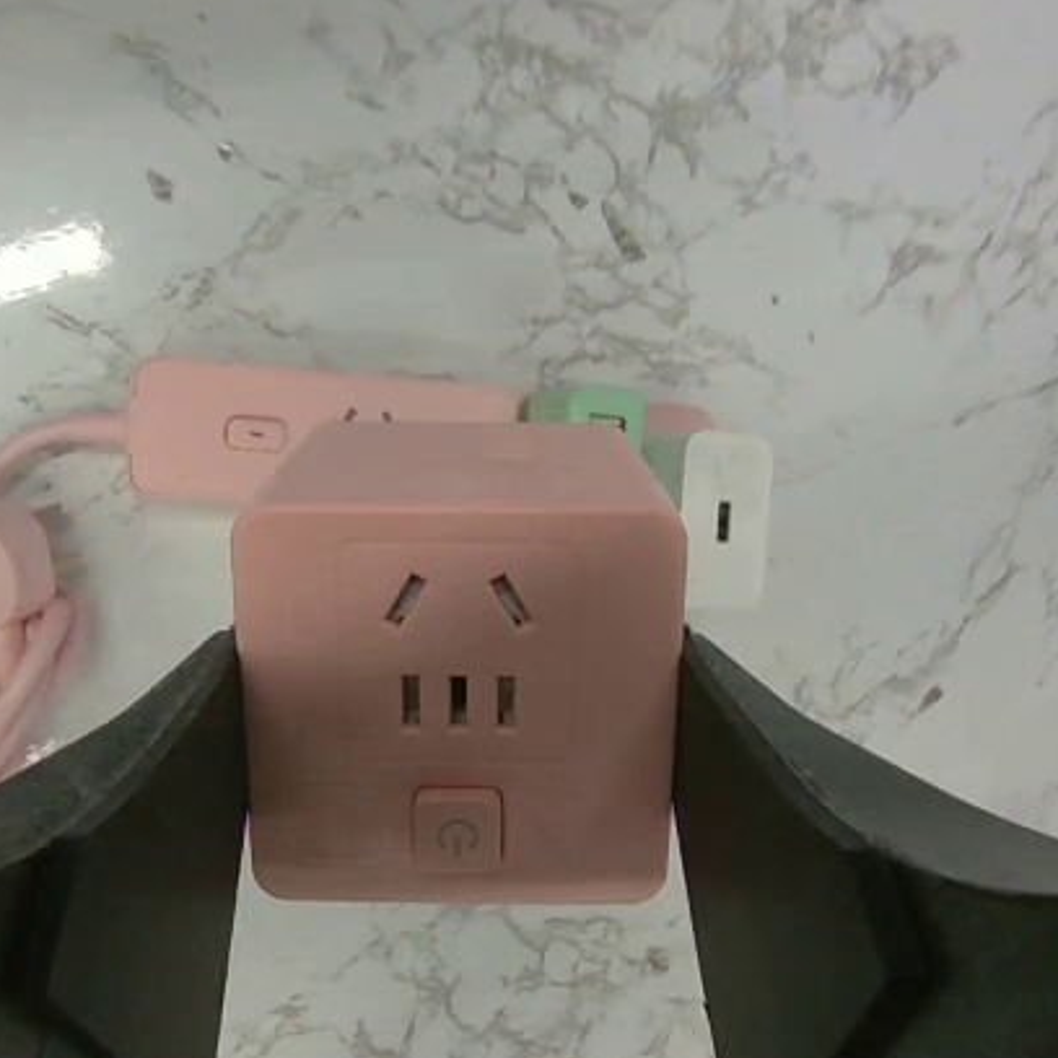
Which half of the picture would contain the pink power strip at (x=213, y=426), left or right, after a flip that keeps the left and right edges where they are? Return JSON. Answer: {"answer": "left"}
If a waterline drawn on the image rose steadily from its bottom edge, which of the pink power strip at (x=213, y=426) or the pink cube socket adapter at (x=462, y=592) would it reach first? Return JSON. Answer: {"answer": "the pink cube socket adapter"}
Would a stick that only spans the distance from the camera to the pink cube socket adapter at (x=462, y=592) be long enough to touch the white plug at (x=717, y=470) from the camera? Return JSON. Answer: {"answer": "no"}
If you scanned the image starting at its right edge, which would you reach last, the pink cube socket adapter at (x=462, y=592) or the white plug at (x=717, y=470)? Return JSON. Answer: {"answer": "the pink cube socket adapter"}
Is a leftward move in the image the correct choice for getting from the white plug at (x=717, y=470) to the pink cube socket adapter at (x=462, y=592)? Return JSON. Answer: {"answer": "yes"}
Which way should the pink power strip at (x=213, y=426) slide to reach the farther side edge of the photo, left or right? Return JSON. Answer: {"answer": "right"}
